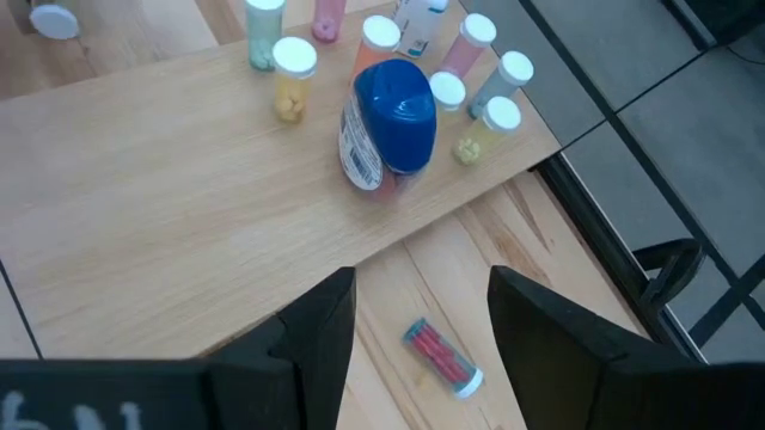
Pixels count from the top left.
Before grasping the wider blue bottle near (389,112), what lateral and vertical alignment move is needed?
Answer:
Slide 1.0 cm to the left and 3.4 cm up.
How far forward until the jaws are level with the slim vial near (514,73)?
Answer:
21.1 cm more.
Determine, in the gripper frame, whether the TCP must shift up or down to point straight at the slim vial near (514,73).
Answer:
In the tool frame, the vertical direction toward the slim vial near (514,73) is up.
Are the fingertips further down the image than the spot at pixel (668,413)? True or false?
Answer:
False.
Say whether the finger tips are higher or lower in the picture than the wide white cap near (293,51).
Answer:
The finger tips are lower in the picture.
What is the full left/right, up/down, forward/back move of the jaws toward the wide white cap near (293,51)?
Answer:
6.8 cm to the left, 6.6 cm up and 16.2 cm forward, gripper frame.
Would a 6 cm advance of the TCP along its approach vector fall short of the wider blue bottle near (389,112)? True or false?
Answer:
True.
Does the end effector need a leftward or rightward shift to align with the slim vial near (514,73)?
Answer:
The answer is right.
